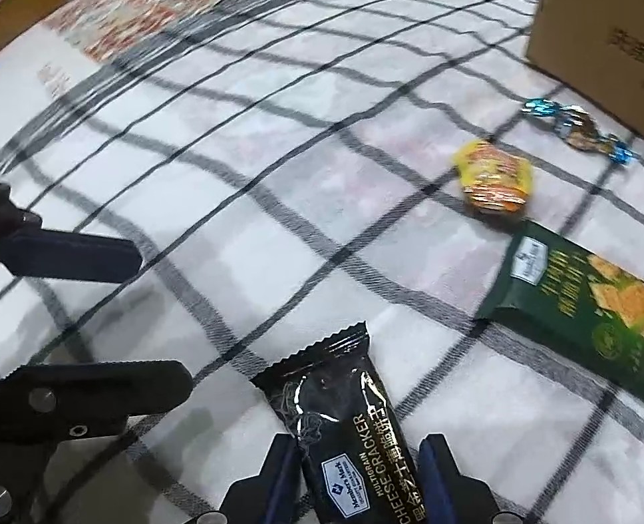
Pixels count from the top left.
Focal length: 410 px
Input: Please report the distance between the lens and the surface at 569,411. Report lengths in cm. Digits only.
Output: 11.7
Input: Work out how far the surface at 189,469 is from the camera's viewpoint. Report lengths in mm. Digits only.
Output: 121
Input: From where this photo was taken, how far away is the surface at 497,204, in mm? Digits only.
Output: 151
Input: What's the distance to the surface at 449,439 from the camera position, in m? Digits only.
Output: 0.118
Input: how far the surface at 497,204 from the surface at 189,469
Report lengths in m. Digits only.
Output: 0.150
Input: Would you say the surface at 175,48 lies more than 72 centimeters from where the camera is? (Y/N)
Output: N.
